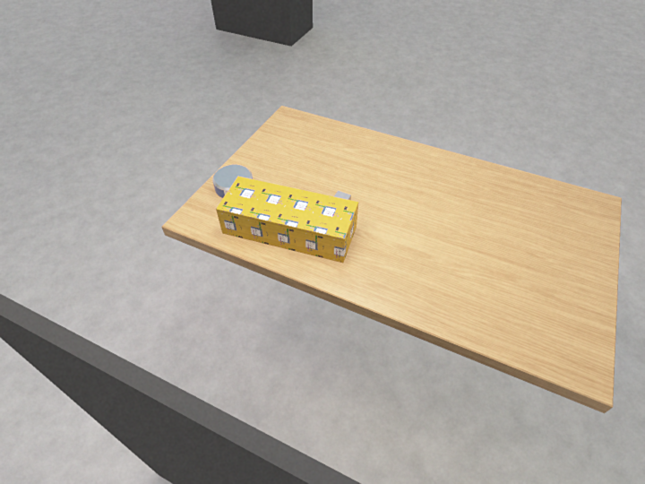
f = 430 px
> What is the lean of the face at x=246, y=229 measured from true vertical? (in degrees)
0
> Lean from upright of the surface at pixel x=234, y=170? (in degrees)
90
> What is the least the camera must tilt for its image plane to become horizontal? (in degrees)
41
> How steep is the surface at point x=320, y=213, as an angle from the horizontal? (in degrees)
0
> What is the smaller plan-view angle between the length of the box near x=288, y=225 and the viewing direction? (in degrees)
72
